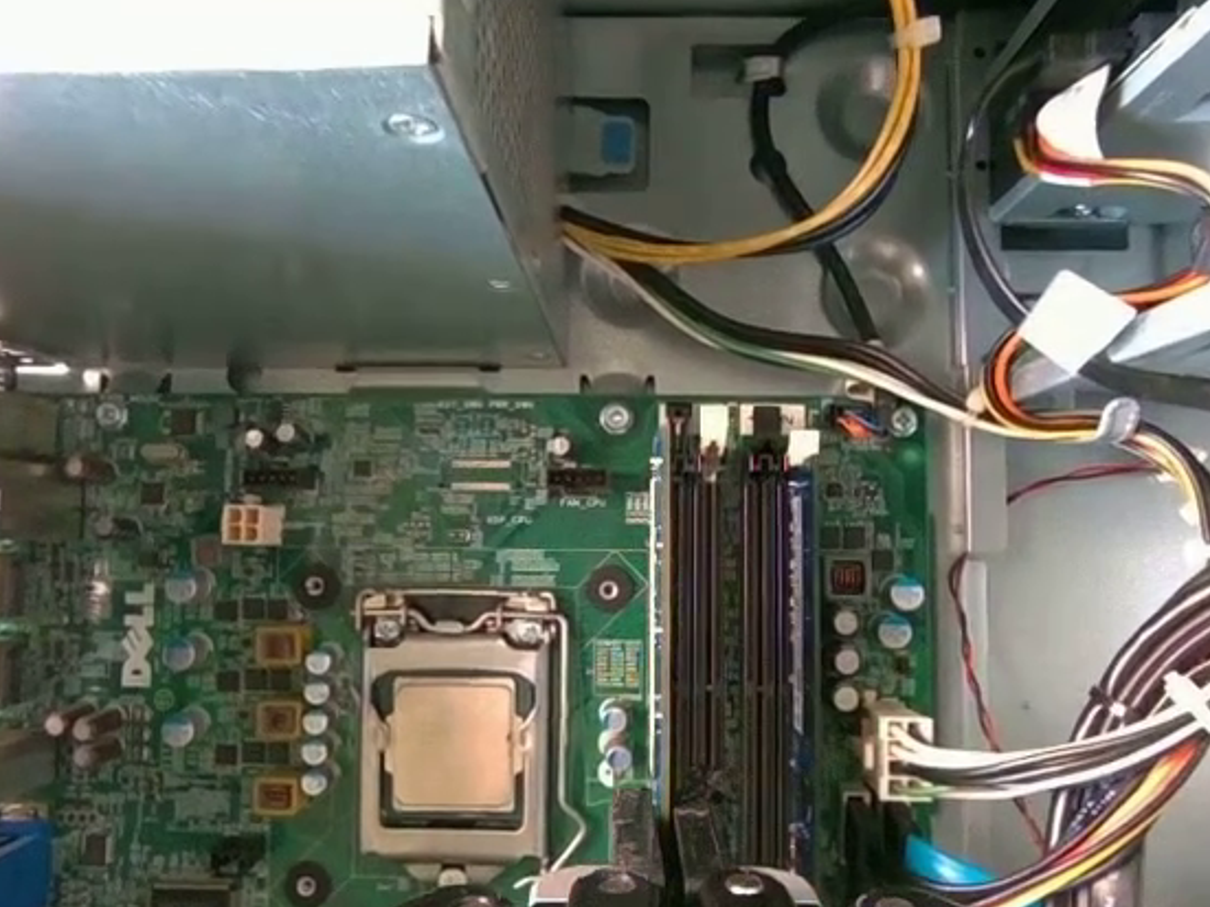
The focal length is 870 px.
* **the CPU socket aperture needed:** 4.6 centimeters
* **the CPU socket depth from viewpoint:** 21.6 centimeters
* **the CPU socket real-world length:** 6.7 centimeters
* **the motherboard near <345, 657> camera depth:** 21.9 centimeters
